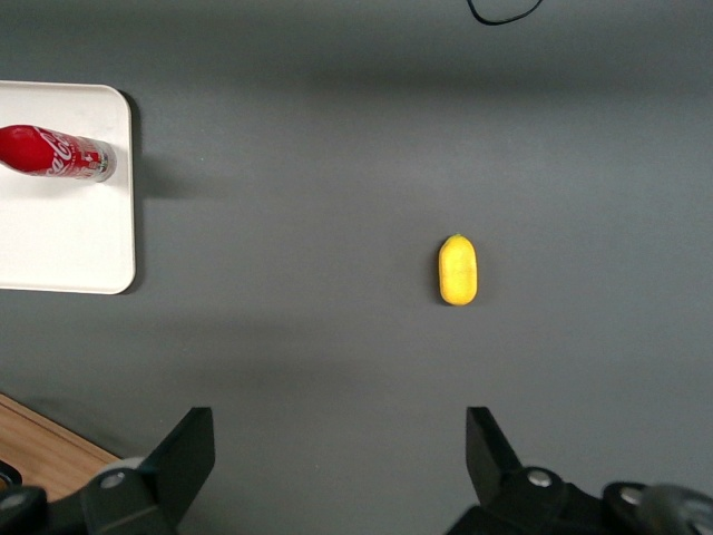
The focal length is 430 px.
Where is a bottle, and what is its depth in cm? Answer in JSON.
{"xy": [36, 151], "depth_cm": 43.6}
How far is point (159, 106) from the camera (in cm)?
54.5
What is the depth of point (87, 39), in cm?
53.6
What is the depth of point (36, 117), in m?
0.551
